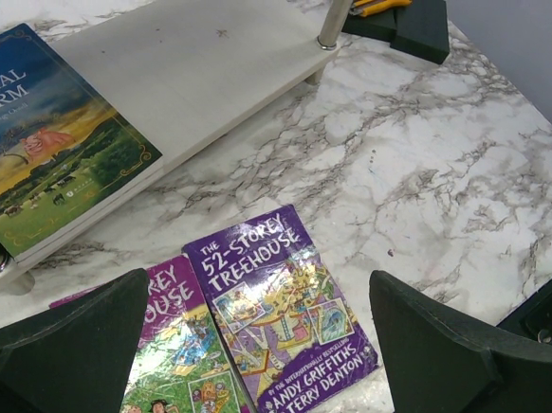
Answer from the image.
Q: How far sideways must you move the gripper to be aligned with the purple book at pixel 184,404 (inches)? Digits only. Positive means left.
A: +2.8
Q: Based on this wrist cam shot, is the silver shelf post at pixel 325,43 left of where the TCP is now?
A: No.
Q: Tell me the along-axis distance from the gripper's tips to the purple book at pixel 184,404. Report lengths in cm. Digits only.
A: 0.7
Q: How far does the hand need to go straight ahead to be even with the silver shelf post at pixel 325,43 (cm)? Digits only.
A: 43.2
